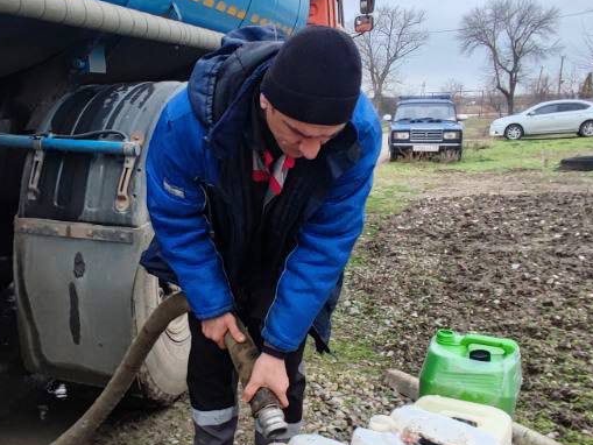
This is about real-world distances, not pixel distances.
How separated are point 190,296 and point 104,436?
113 cm

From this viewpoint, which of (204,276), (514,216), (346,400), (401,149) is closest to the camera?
(204,276)

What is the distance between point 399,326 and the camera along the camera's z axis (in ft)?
14.4

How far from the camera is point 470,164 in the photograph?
15168mm

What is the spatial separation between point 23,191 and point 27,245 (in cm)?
21

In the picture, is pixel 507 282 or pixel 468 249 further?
pixel 468 249

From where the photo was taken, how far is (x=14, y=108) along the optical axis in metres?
3.13

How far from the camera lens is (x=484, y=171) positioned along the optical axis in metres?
13.5

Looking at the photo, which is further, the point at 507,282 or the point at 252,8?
the point at 507,282

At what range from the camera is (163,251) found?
2.05 meters

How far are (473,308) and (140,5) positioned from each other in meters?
2.86

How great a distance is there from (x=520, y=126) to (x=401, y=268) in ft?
61.1

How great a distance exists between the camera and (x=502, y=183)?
37.4 ft

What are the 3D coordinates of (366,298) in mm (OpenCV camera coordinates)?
(468, 543, 4997)

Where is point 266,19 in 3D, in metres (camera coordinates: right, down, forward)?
(-0.22, -1.34, 4.79)

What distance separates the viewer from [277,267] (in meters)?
2.23

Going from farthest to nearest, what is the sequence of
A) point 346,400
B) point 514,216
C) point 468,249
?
point 514,216
point 468,249
point 346,400

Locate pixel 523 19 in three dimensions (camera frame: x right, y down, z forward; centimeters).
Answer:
(1316, -1191, 4505)

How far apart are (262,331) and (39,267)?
41.9 inches

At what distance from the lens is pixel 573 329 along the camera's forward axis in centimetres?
429

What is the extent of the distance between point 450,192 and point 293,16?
218 inches

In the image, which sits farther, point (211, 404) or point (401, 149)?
point (401, 149)

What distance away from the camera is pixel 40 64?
10.0 ft
